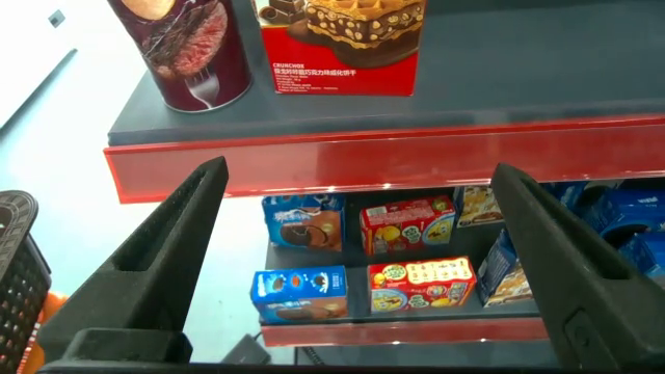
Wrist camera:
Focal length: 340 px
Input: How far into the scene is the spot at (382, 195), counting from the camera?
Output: 57.1 cm.
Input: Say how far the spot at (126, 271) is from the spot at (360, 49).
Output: 17.8 cm.
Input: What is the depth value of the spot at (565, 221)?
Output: 9.5 cm.
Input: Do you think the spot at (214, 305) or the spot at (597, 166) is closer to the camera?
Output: The spot at (597, 166).
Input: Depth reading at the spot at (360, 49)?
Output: 20.7 cm.
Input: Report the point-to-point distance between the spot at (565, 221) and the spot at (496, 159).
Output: 13.7 cm.
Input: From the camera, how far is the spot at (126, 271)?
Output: 7.8 cm.
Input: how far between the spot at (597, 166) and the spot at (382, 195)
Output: 36.0 cm.
